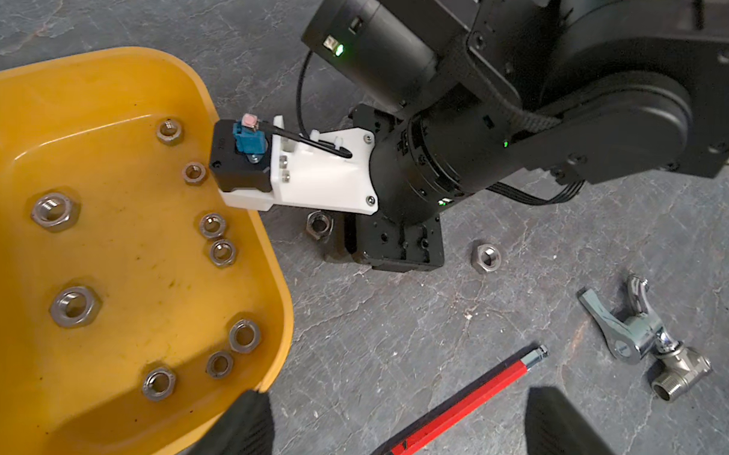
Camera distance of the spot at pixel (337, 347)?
32.4cm
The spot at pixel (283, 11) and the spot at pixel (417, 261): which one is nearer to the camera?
The spot at pixel (417, 261)
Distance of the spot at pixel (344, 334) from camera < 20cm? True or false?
False
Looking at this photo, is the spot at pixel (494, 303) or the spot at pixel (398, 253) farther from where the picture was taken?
The spot at pixel (494, 303)
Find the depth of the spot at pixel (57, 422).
27.7cm
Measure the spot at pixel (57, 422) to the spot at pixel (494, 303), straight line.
32.1cm
